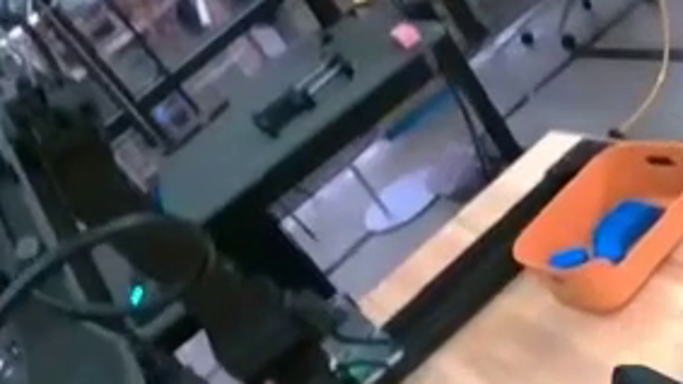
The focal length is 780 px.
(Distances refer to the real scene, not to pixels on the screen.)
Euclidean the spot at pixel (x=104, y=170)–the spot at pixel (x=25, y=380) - 20.0 cm
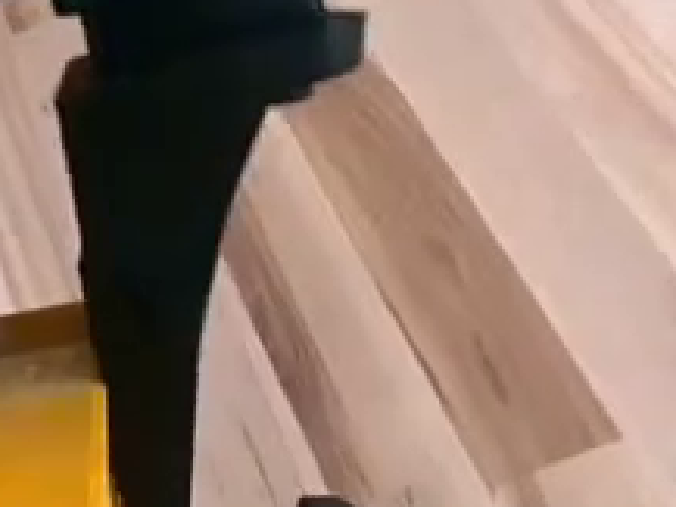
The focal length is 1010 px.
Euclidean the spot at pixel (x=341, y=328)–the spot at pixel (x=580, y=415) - 8.0 cm
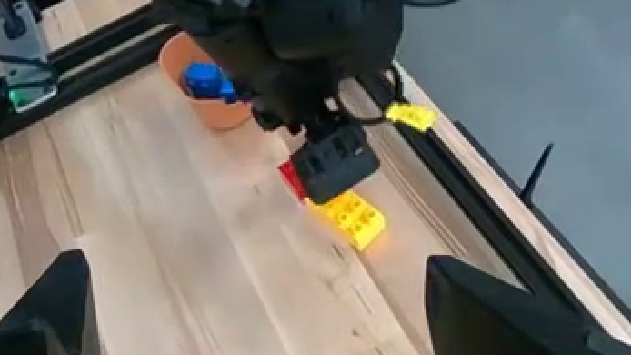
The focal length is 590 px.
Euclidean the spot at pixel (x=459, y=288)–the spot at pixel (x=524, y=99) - 163.5 cm
